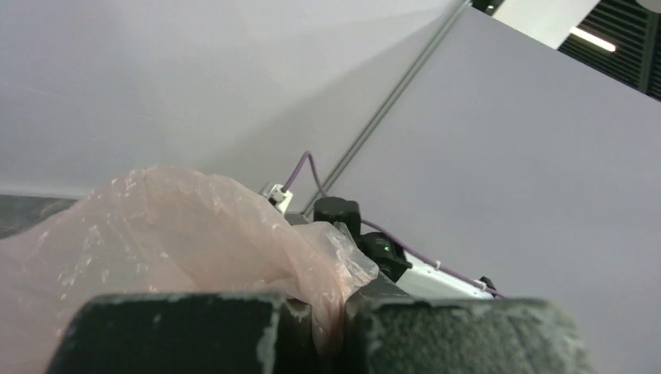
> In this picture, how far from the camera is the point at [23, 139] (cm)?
around 69.4 cm
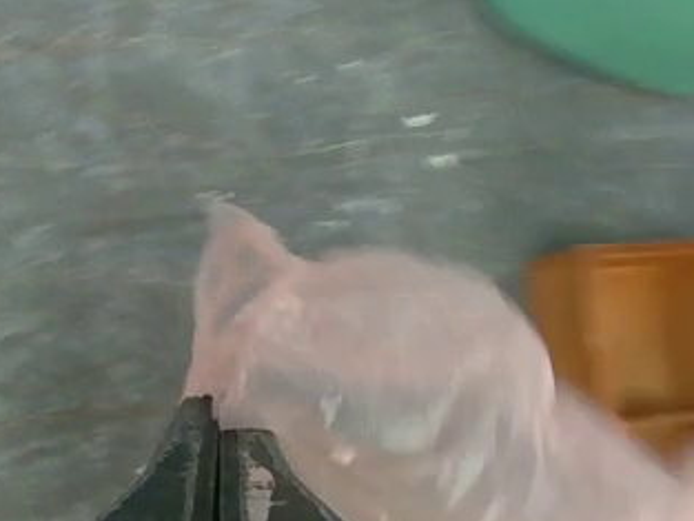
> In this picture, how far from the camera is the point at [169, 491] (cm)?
around 10.1 cm
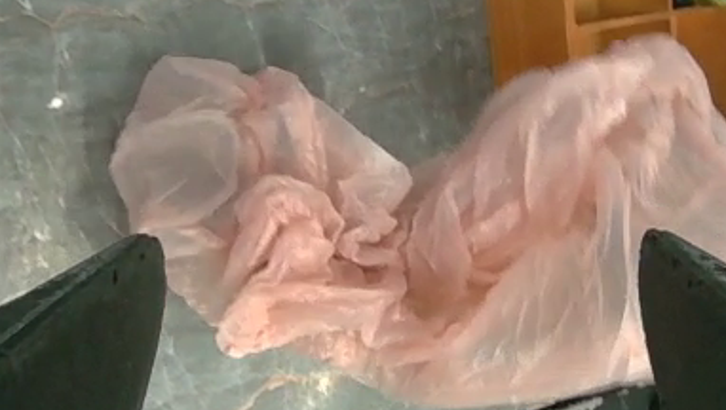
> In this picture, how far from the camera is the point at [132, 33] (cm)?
around 29.0 cm
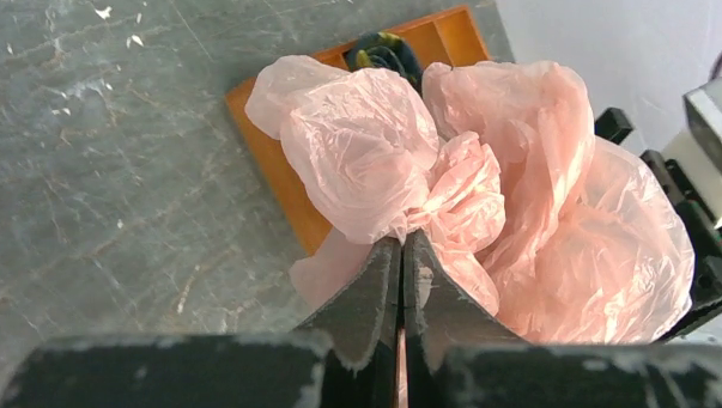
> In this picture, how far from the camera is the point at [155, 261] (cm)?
around 34.2 cm
